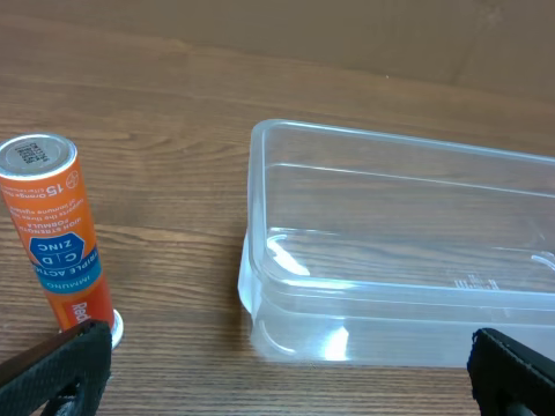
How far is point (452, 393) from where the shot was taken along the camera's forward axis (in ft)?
0.784

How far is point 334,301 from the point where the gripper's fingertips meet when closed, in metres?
0.086

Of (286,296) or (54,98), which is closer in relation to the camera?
(286,296)

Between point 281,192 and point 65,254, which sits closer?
point 65,254

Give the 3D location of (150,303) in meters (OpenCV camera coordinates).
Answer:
(-0.083, 0.063, 0.249)

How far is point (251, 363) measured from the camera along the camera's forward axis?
23.1cm

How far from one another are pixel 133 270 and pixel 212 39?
414mm

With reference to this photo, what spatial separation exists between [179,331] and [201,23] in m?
0.458

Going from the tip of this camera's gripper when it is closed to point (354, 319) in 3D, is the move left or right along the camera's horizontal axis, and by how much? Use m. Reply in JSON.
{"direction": "right", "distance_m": 0.038}

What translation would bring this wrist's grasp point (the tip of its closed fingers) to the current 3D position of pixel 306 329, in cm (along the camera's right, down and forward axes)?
(1.4, 3.3, 11.0)

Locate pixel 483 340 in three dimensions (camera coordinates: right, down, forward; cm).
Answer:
(5.0, 3.2, 8.8)

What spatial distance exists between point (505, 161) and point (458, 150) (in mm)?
41

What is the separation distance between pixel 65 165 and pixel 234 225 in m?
0.181

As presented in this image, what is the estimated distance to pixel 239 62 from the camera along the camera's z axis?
532 mm

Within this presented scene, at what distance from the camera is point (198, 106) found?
43.0cm

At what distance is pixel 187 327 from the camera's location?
241 mm

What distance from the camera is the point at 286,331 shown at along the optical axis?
20.7 cm

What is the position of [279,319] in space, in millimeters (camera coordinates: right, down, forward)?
(1, 58, 197)

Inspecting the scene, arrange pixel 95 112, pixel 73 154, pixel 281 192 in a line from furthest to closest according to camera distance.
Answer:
pixel 95 112, pixel 281 192, pixel 73 154

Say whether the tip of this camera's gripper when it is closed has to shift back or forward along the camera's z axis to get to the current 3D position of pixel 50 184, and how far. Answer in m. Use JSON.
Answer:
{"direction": "forward", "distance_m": 0.039}

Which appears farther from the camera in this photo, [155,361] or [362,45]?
[362,45]

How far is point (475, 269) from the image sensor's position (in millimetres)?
321

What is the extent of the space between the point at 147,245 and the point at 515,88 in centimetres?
65.1

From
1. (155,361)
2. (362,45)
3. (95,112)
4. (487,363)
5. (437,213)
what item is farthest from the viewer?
(362,45)

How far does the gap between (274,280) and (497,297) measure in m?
0.111

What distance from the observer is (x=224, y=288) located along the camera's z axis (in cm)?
26.7

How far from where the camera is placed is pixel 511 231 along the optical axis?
0.319 m
